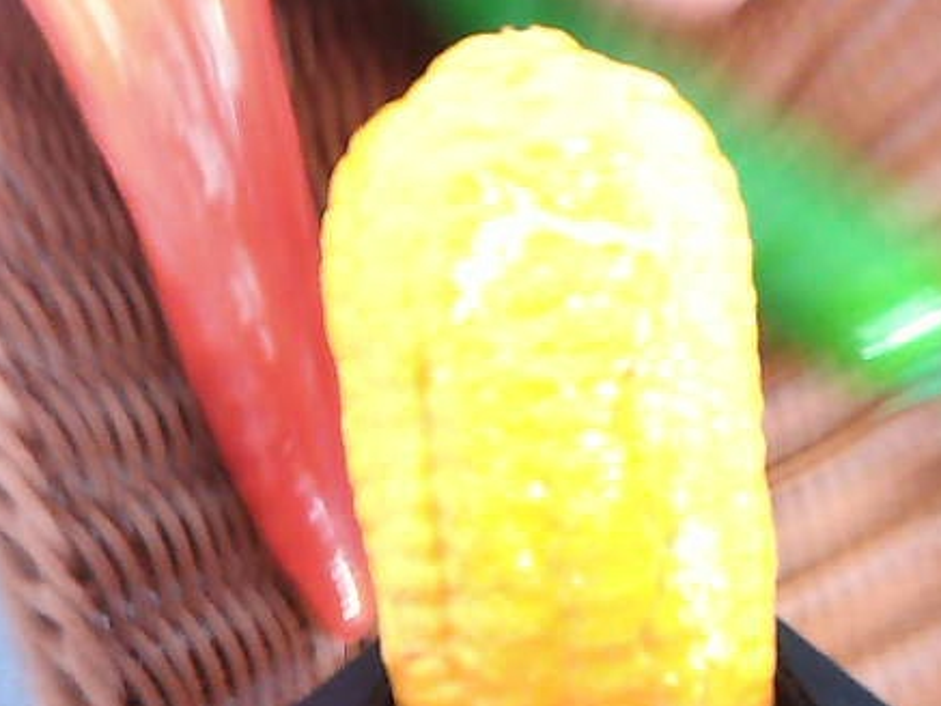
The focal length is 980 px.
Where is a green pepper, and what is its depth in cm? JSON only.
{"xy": [864, 283], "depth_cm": 18.9}
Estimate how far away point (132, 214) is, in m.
0.18
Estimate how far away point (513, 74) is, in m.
0.10
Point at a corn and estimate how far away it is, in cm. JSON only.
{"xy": [539, 261], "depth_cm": 9.0}
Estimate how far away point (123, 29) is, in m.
0.17
